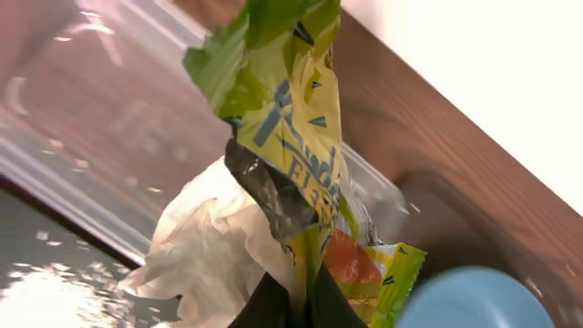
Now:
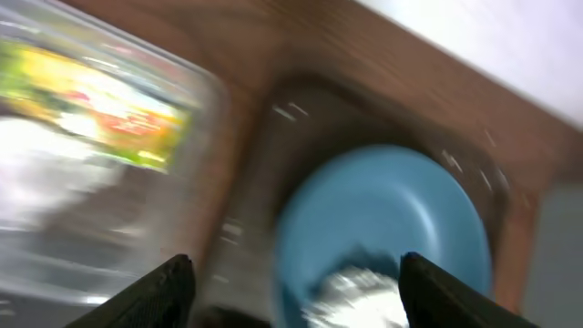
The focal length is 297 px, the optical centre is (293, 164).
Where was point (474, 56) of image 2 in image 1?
[569, 200]
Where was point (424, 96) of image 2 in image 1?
[519, 224]
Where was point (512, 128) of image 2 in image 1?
out of view
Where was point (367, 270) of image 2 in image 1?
out of view
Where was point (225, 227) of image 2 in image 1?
hidden
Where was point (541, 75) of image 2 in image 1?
out of view
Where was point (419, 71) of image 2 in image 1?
[518, 201]
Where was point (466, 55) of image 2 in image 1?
[563, 197]
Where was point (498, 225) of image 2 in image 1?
out of view
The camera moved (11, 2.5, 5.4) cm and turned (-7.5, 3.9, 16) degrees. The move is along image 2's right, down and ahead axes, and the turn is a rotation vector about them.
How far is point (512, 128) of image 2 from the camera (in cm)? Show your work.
Match in image 1: out of view, so can't triangulate
Depth by eye: about 36.1 cm
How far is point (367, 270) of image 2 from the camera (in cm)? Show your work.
Match in image 1: out of view, so can't triangulate
Depth by eye: about 28.3 cm
